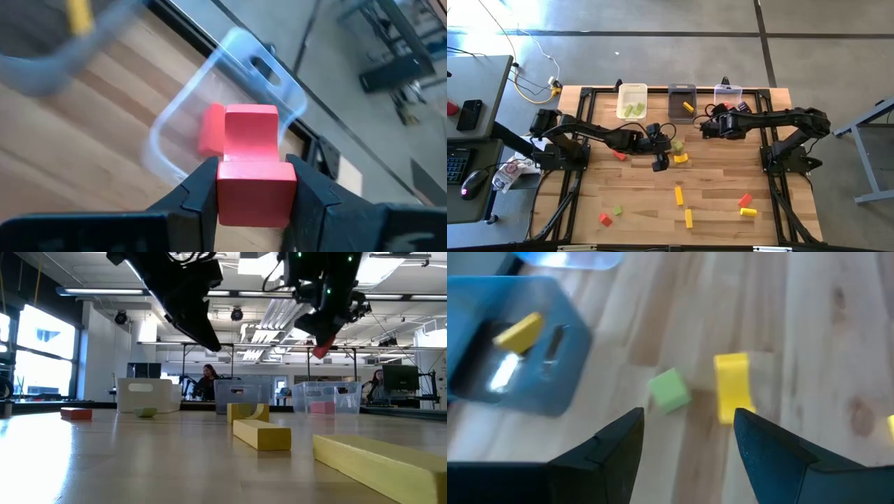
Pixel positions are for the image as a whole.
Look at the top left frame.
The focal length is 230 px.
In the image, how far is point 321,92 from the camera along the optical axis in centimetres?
247.7

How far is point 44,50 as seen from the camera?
22.7 centimetres

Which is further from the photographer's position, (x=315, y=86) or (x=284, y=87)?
(x=315, y=86)

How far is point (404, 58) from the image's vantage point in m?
2.733

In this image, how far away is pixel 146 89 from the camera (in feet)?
0.910

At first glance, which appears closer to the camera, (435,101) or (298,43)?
(298,43)

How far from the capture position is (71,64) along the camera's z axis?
23.7 cm

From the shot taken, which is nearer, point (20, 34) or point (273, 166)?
point (273, 166)

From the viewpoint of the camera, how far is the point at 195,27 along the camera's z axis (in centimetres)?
32.7

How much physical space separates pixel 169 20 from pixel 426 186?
14.494 ft

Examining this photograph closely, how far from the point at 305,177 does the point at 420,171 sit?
4.416m

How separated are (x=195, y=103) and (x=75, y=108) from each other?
5.42 inches

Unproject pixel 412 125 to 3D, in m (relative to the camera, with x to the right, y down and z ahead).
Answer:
(3.115, -0.019, 3.772)

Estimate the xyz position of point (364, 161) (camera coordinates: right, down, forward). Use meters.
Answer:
(1.550, 0.392, 2.559)

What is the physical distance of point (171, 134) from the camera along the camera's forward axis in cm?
27.8

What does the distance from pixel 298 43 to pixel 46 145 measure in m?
2.646

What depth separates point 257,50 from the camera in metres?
0.311
